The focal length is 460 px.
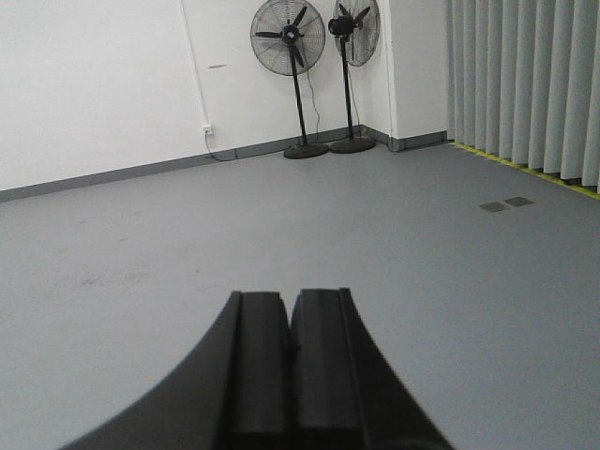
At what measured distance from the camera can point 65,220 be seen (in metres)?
3.257

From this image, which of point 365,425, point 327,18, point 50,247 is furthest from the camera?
point 327,18

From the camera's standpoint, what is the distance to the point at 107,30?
3678 mm

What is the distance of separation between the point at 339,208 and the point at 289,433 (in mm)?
2657

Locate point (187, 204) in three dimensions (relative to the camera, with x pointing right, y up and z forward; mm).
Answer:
(-700, 6, 3187)

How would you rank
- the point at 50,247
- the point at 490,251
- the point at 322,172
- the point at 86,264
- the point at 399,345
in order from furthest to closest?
the point at 322,172 > the point at 50,247 > the point at 86,264 > the point at 490,251 > the point at 399,345

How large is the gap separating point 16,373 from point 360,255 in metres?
1.445

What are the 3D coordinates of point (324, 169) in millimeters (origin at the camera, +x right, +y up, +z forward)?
(276, 278, 3517)

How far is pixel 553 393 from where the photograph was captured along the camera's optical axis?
4.156ft

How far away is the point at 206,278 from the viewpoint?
2.149 metres

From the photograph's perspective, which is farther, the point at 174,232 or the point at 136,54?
the point at 136,54

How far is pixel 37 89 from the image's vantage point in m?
3.747

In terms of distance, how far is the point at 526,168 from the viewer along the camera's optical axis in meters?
2.887

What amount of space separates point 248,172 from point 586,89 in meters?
2.301

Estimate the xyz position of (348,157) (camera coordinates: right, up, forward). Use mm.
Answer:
(479, 384, 3708)

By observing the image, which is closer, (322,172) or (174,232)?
(174,232)

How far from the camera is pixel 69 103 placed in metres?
3.825

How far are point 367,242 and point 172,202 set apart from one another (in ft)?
5.291

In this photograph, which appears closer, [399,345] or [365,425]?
[365,425]

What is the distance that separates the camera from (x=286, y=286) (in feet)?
6.483

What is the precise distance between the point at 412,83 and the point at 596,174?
1.490 meters

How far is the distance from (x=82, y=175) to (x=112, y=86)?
2.697 ft

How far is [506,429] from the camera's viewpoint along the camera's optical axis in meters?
1.181
